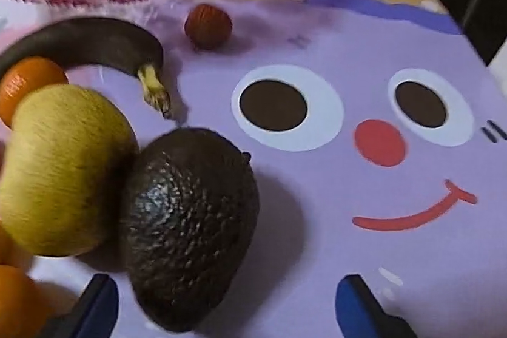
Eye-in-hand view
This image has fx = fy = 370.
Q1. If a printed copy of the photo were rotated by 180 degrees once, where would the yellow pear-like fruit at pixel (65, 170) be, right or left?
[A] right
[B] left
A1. A

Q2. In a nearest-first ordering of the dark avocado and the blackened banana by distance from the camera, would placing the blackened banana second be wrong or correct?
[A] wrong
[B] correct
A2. B

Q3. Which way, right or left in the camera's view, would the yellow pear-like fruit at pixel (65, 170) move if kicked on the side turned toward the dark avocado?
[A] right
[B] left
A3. B

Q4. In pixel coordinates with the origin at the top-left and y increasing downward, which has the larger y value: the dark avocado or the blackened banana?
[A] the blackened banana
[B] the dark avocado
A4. B

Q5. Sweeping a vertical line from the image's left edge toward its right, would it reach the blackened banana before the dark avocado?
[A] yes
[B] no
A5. A

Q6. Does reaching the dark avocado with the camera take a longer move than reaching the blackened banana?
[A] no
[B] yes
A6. A

